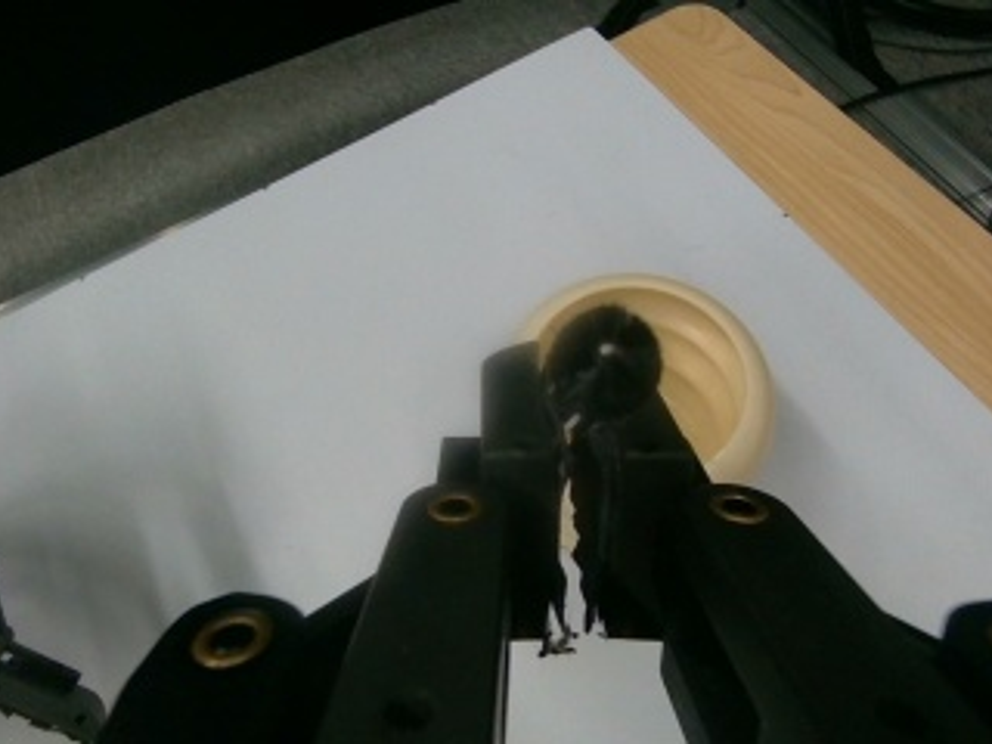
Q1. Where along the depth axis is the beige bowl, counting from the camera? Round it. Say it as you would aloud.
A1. Twenty-nine centimetres

